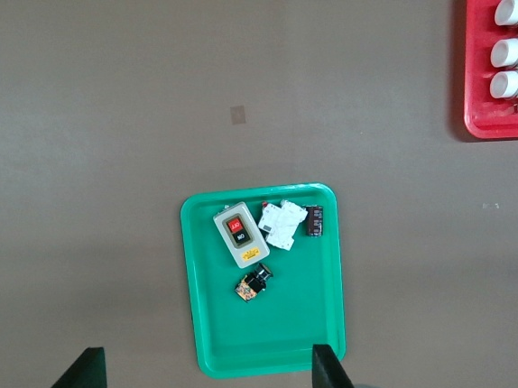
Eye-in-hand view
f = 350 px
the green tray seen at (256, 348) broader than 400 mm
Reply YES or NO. NO
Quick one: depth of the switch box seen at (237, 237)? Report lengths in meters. Relative to the camera, the switch box seen at (237, 237) sits at a depth of 0.568 m.
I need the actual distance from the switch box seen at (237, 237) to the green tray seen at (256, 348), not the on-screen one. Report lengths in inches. The direct distance between the switch box seen at (237, 237) and the green tray seen at (256, 348) works out to 8.8 in.
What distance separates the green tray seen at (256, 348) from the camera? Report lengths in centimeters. The green tray seen at (256, 348) lies at roughly 64.3 cm from the camera.
